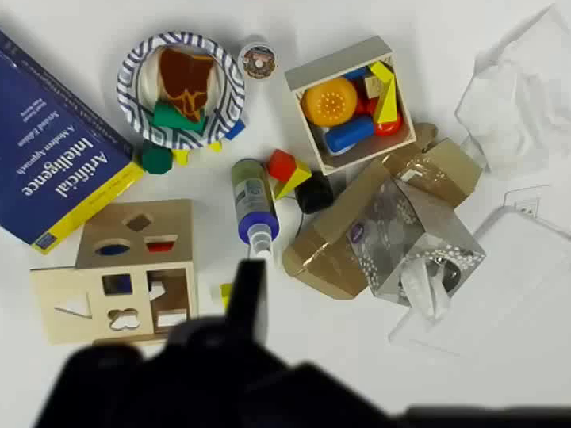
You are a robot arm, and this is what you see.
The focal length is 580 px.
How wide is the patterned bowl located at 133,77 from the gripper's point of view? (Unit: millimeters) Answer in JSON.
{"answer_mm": 145}

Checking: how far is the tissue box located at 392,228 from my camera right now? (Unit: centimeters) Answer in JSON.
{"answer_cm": 79.2}

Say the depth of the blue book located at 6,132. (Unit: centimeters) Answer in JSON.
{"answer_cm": 65.4}

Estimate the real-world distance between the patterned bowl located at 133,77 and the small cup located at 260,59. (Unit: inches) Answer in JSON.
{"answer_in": 5.8}

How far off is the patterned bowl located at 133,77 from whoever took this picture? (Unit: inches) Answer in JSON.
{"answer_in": 26.1}

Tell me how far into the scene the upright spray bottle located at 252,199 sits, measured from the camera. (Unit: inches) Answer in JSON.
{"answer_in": 27.9}

